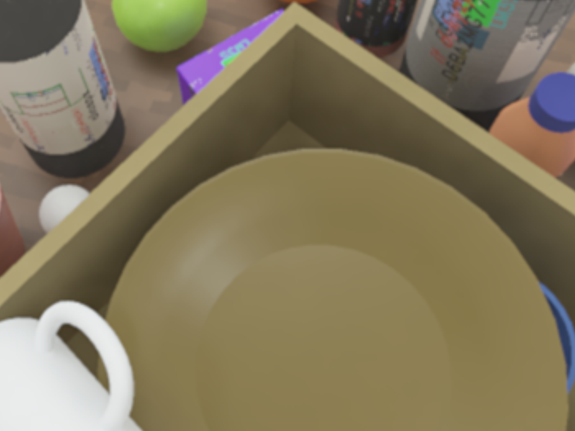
how far is the spot at (484, 341) from the plate at (341, 371) in real life
(in centimetres) Number only. 7.3
Find the distance between the spot at (418, 161) and the camera. (in centimetres) Number only. 45.6
I'd like the distance from the camera to the plate at (341, 371). (in centimetres) Number only. 38.8
Depth to the spot at (321, 181), please. (in centimetres) Number only. 39.8
Depth to the spot at (446, 421), please. (in centimetres) Number only. 37.7
Camera distance of the spot at (534, 200)? (in centimetres) Number only. 40.5
